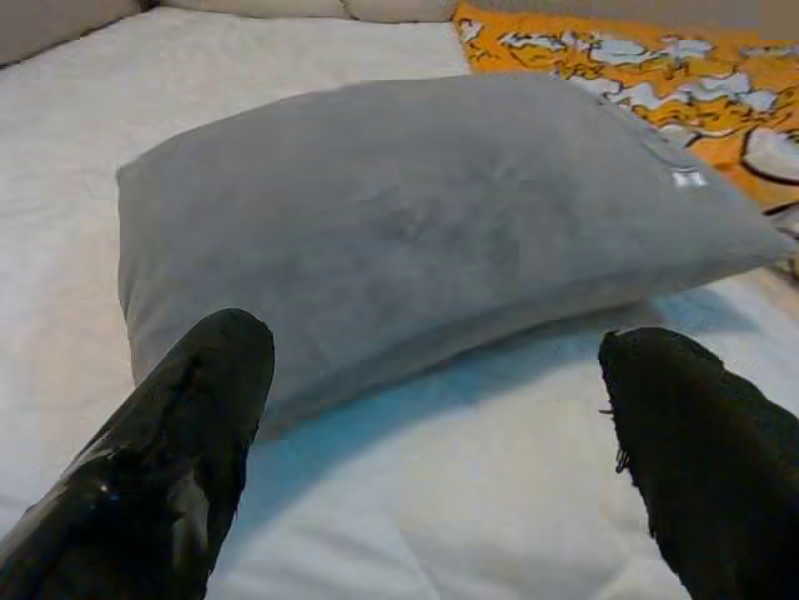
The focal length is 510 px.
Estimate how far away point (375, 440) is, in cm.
29.5
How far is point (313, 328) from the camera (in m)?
0.226
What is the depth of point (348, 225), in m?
0.240
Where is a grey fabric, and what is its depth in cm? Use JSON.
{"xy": [401, 224], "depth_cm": 24.3}
